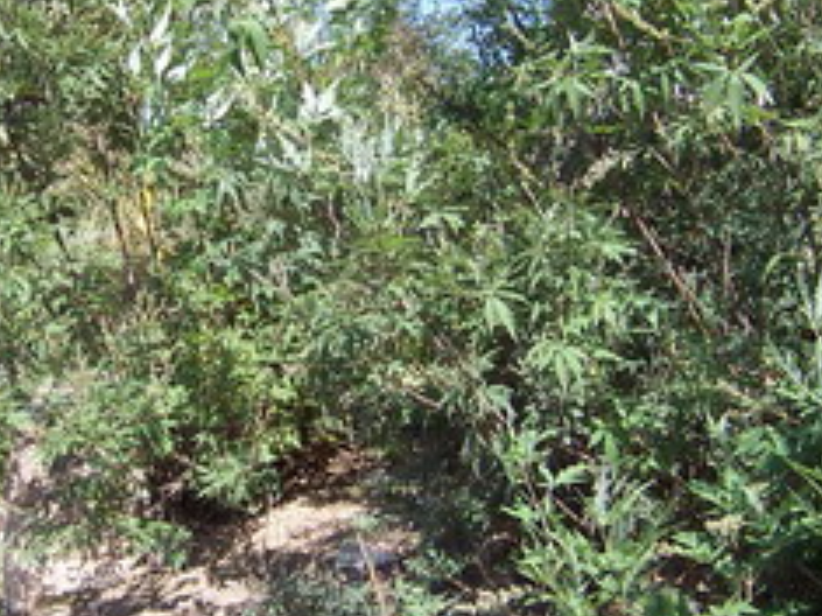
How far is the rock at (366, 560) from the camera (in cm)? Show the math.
Edges: (331, 557), (400, 565)
Real span ≈ 27.8 cm
Apparent span = √((400 - 331)² + (565 - 557)²) = 69 px
Focal length ≈ 1660 px
Depth = focal length · real span / apparent span = 1660 · 27.8 / 69 = 668.8 cm
